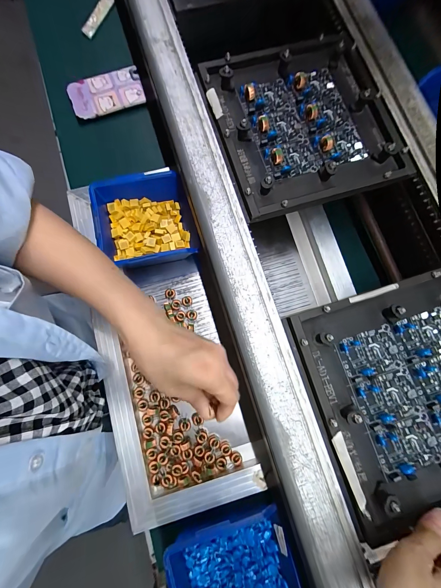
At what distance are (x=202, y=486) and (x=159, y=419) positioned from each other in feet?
0.314

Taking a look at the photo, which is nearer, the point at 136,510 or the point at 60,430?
the point at 60,430

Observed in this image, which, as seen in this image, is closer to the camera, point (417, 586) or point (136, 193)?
point (417, 586)

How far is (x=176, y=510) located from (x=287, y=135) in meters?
0.485

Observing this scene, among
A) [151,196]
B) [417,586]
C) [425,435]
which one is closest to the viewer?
[417,586]

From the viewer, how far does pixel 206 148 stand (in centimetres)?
30.7

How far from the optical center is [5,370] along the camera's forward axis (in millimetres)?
167

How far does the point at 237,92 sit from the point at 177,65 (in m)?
0.085

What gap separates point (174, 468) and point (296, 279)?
307 mm

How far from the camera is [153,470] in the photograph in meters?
0.334

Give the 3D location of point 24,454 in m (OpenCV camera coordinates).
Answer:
(-0.127, 0.104, 0.167)

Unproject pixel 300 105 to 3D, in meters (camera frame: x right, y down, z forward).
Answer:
(0.104, -0.243, 0.335)

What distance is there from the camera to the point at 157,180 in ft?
1.177

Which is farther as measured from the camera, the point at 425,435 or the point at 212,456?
the point at 212,456

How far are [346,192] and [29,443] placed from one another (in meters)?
0.375

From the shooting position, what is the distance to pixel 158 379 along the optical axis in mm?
222

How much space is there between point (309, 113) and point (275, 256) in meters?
0.187

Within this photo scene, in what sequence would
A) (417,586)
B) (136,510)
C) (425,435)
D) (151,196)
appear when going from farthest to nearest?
1. (151,196)
2. (136,510)
3. (425,435)
4. (417,586)

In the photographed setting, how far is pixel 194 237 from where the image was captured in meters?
0.371

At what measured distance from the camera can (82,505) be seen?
351 millimetres

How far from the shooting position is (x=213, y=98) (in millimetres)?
323

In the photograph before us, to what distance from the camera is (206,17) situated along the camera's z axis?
380 millimetres

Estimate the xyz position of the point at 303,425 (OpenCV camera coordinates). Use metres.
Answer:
(0.079, 0.126, 0.248)
